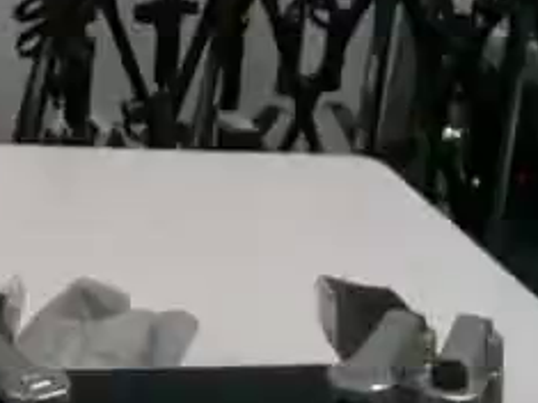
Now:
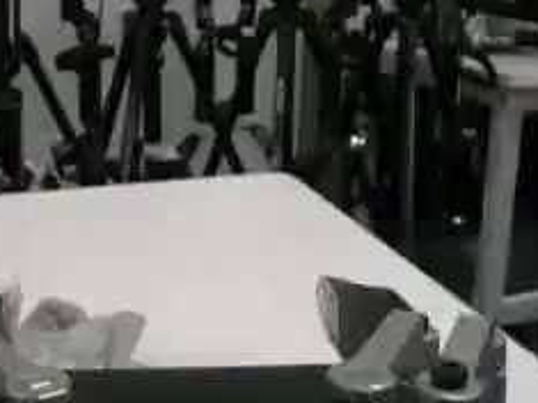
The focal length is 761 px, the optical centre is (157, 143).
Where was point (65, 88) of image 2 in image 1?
[141, 41]
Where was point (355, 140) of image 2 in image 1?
[449, 132]
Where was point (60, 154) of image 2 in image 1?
[129, 112]
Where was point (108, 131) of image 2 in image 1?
[183, 93]
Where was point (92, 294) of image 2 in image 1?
[139, 276]
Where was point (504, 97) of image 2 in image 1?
out of view
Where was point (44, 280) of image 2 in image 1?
[91, 249]
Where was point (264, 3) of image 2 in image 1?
out of view
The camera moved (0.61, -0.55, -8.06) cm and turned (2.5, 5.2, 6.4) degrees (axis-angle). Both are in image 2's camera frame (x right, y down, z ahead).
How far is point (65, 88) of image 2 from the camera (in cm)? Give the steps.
Match in image 1: (141, 41)
Lens distortion: small
Corrected for the turn = (141, 41) rotated by (-2.5, -5.2, -6.4) degrees = (62, 80)
Parallax in y = 80 - 88 = -8 px, too small to triangulate
Depth ≈ 162.2 cm
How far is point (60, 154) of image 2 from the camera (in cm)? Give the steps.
Match in image 1: (129, 112)
Lens distortion: small
Corrected for the turn = (129, 112) rotated by (-2.5, -5.2, -6.4) degrees = (58, 152)
Parallax in x = 58 - 60 = -2 px, too small to triangulate
Depth ≈ 127.9 cm
